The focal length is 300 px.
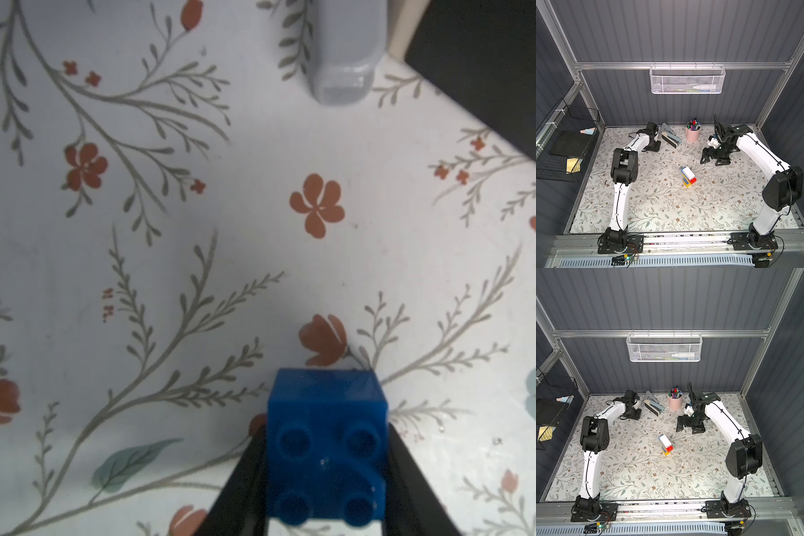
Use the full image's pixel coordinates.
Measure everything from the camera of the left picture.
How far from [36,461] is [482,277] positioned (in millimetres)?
155

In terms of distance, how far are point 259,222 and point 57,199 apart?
62mm

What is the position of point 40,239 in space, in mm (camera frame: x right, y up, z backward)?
(-68, 8, -106)

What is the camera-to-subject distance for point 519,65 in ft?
0.189

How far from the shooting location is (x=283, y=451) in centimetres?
7.7

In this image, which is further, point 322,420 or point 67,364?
point 67,364

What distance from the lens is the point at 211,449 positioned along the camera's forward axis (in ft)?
0.339

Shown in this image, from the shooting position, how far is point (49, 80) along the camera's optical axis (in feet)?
0.334

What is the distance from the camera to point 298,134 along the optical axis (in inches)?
3.56

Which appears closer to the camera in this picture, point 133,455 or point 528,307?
point 528,307

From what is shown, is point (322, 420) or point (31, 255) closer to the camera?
point (322, 420)

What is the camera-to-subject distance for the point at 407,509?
0.059 metres

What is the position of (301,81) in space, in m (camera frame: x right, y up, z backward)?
(0.011, 0.052, -0.089)

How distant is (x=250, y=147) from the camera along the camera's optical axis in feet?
0.306

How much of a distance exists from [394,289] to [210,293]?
2.29 inches

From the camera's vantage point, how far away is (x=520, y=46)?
54 millimetres

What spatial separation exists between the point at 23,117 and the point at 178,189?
0.161 feet
